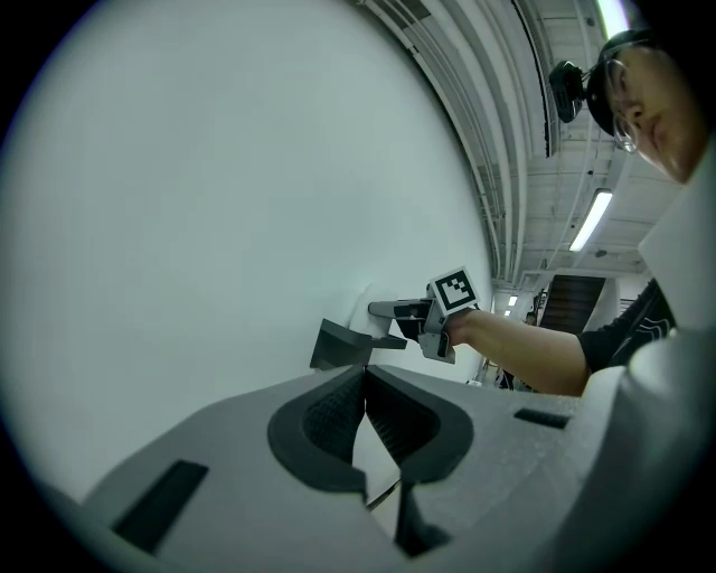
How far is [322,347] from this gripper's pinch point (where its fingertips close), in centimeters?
22.1

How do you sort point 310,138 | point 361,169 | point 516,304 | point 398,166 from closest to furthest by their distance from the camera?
point 310,138
point 361,169
point 398,166
point 516,304

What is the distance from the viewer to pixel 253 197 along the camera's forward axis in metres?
0.204

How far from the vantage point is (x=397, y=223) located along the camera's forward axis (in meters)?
0.454

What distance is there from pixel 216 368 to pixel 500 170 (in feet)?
6.474

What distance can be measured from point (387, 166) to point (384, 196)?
101 mm

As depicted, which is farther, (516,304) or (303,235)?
(516,304)

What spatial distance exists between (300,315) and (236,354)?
11.6 centimetres

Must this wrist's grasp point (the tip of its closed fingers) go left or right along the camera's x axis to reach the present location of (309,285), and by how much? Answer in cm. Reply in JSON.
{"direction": "left", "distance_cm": 9.4}

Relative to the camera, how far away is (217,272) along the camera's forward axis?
0.600ft

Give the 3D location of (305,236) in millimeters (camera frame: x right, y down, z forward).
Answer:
(-90, -81, 271)

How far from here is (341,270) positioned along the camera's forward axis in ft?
1.081

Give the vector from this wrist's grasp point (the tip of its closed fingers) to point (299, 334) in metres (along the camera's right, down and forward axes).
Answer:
(-0.111, 0.031, 0.163)

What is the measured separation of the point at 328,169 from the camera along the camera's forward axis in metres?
0.286

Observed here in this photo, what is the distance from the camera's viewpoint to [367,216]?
14.52 inches

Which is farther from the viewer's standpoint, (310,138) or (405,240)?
(405,240)

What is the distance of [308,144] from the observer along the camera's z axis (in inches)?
9.82

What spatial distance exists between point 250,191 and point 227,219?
5.3cm

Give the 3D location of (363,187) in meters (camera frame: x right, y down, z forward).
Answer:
(0.008, -0.222, 0.353)

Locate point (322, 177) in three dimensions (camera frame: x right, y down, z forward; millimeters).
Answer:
(-68, -201, 280)

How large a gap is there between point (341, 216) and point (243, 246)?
0.621ft

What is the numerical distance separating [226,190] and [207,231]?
61mm

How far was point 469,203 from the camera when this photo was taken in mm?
1210

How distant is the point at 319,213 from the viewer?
0.930 ft

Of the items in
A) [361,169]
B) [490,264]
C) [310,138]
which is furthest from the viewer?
[490,264]

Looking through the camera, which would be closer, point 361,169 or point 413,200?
point 361,169

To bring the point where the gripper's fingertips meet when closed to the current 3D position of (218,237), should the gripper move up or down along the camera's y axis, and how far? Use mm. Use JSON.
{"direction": "up", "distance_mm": 115}
